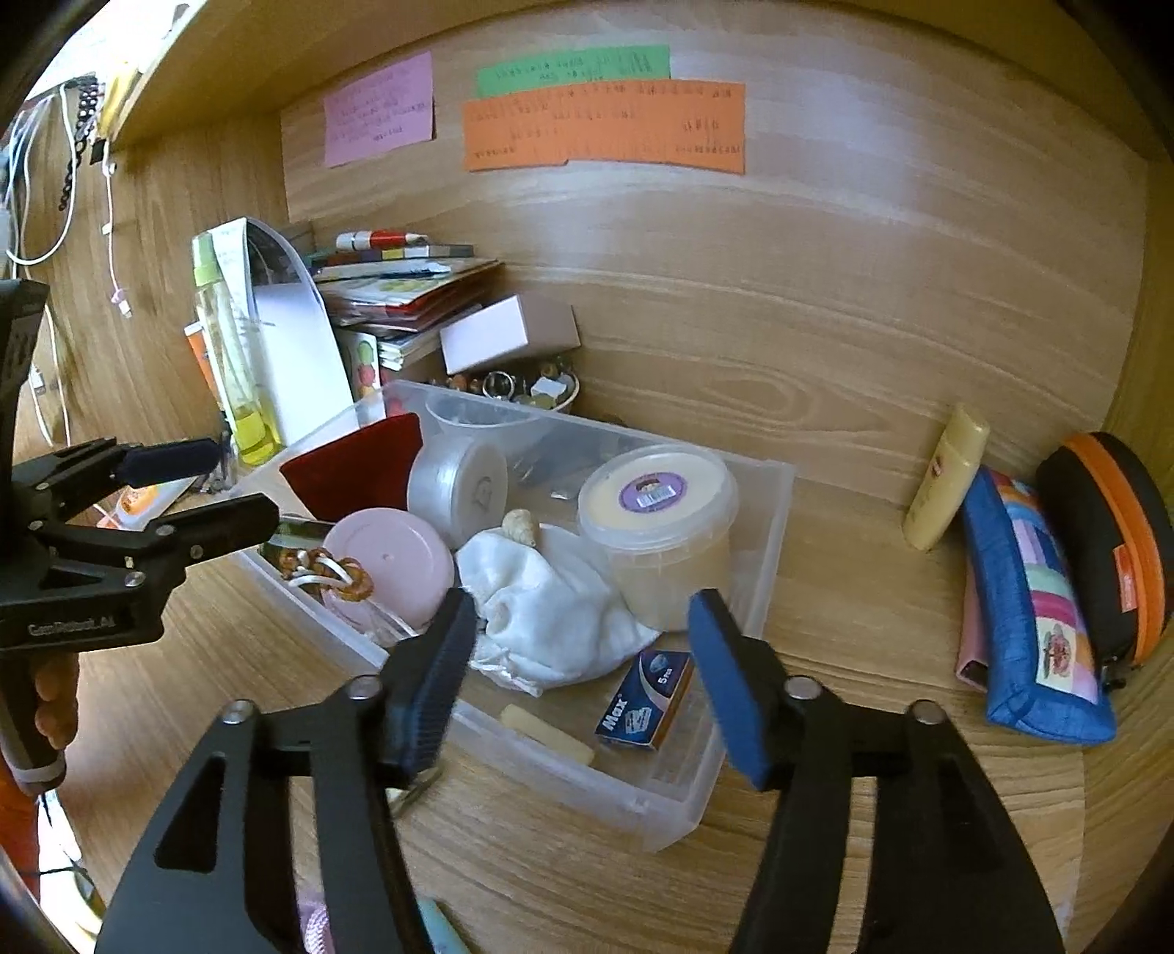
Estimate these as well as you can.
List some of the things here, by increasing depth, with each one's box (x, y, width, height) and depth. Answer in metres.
1. clear plastic bin: [234, 382, 561, 469], 0.090 m
2. dark blue small box: [595, 649, 98, 100], 0.165 m
3. white cloth pouch: [456, 525, 203, 171], 0.172 m
4. round plastic container: [578, 445, 160, 186], 0.175 m
5. pink round lid: [323, 508, 132, 122], 0.183 m
6. yellow bottle: [903, 405, 87, 147], 0.206 m
7. dark red pouch: [280, 413, 143, 109], 0.218 m
8. round plastic container: [406, 432, 102, 118], 0.220 m
9. light pink box: [441, 292, 139, 82], 0.266 m
10. yellow bottle: [192, 232, 88, 234], 0.292 m

